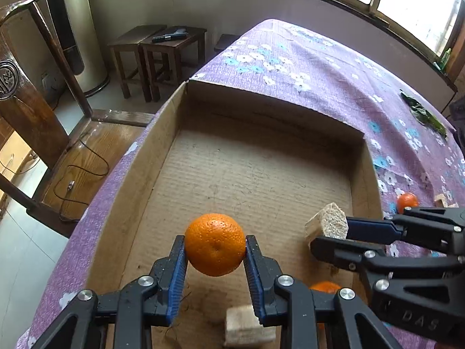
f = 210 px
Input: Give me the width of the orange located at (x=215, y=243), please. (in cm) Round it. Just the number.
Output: 3
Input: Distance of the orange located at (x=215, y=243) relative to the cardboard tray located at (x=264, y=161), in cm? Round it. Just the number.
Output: 11
